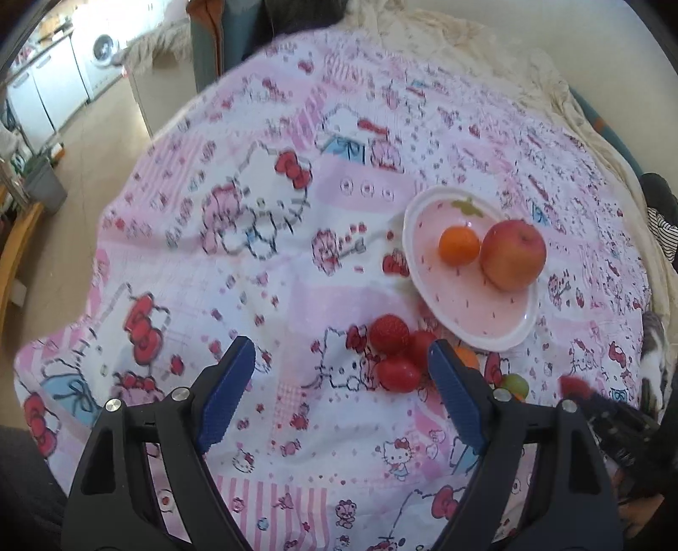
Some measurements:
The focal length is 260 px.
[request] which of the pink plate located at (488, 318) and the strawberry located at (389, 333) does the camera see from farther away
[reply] pink plate
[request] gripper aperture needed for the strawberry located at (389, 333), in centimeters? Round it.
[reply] 3
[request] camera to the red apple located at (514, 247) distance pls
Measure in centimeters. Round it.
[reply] 22
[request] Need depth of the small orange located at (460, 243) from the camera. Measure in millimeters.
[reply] 241
